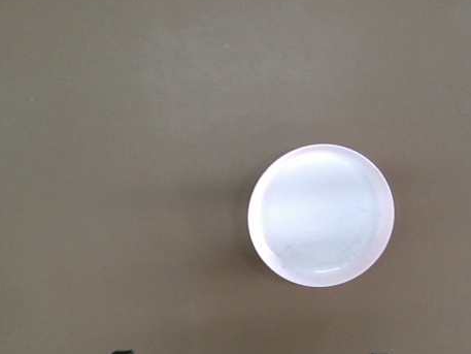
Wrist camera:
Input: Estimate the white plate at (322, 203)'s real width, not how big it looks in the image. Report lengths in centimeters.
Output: 18.4 centimetres
